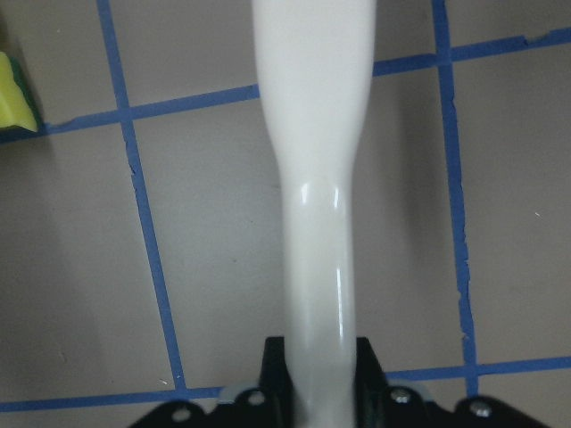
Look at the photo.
Q: Please give distance of the spot at (377,130) from the spot at (82,360).
A) 182 mm
B) 318 mm
C) 104 mm
A: B
Q: Say the depth of the spot at (82,360).
A) 517 mm
B) 364 mm
A: B
Q: Guess how far the spot at (85,146) is from the lens.
A) 330 mm
B) 156 mm
C) 698 mm
A: A
